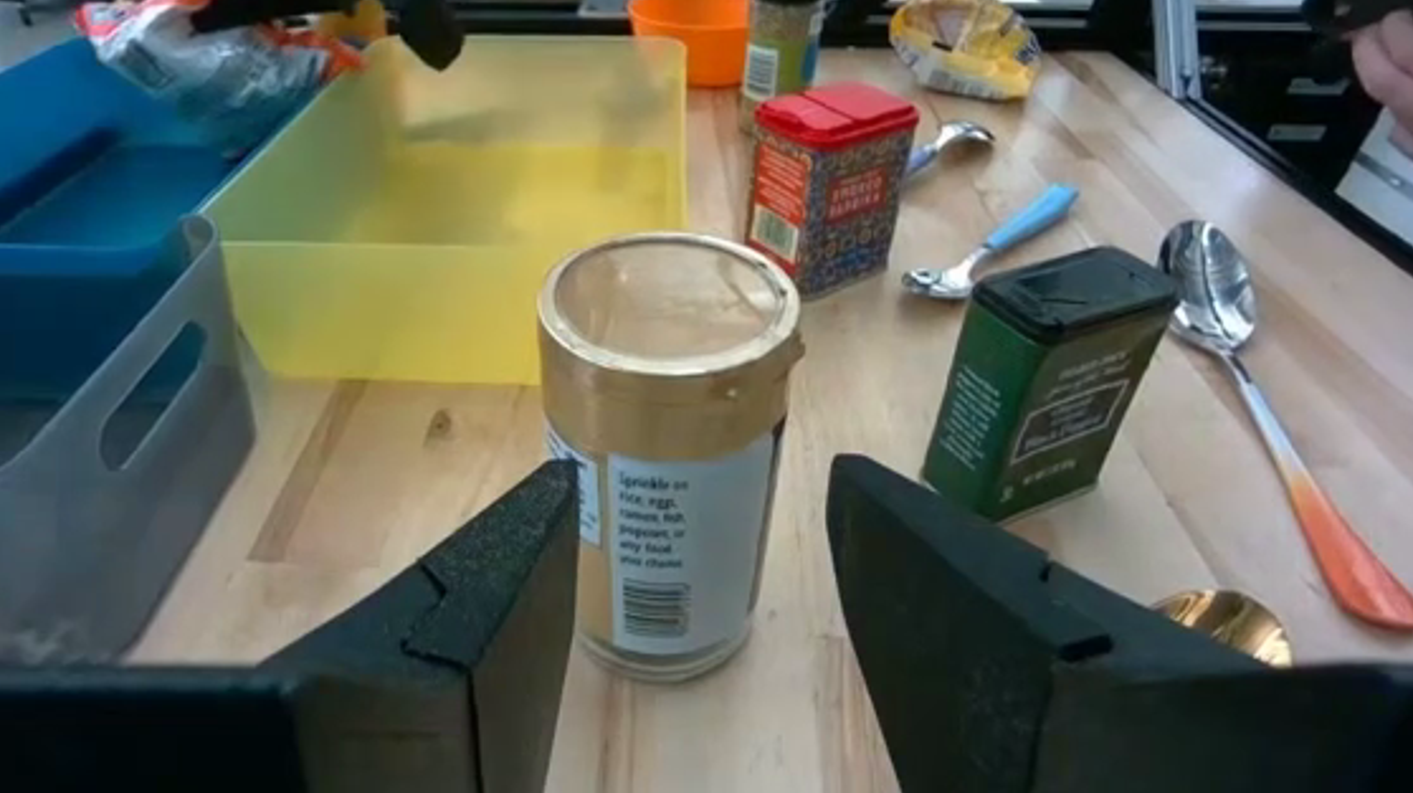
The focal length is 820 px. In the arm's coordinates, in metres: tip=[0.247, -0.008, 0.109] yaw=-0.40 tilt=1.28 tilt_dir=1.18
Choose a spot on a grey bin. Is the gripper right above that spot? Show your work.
Grey bin: pixel (11, 505)
Going straight down, the gripper lands: below the picture
Offset right in the picture ≈ -0.152 m
Offset up in the picture ≈ 0.050 m
Picture right, in the arm's axes = (cos(yaw), sin(yaw)) = (cos(-0.40), sin(-0.40)) = (0.921, -0.389)
Picture up, in the arm's axes = (-sin(yaw), cos(yaw)) = (0.389, 0.921)
Move = offset right * picture right + offset up * picture up = -0.152 * (0.921, -0.389) + 0.050 * (0.389, 0.921) = (-0.121, 0.105) m
New position = tip + move = (0.247, -0.008) + (-0.121, 0.105) = (0.126, 0.097) m
Length of the move = sqrt((-0.121)^2 + 0.105^2) = 0.160 m
Lined up (within 0.02 m)? 0.160 >= 0.02, so no
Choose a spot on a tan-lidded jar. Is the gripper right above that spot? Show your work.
Tan-lidded jar: pixel (669, 343)
Going straight down, the gripper lands: below the picture
Offset right in the picture ≈ -0.003 m
Offset up in the picture ≈ 0.063 m
Picture right, in the arm's axes = (cos(yaw), sin(yaw)) = (cos(-0.40), sin(-0.40)) = (0.921, -0.389)
Picture up, in the arm's axes = (-sin(yaw), cos(yaw)) = (0.389, 0.921)
Move = offset right * picture right + offset up * picture up = -0.003 * (0.921, -0.389) + 0.063 * (0.389, 0.921) = (0.022, 0.059) m
New position = tip + move = (0.247, -0.008) + (0.022, 0.059) = (0.269, 0.051) m
Length of the move = sqrt(0.022^2 + 0.059^2) = 0.063 m
Lined up (within 0.02 m)? 0.063 >= 0.02, so no
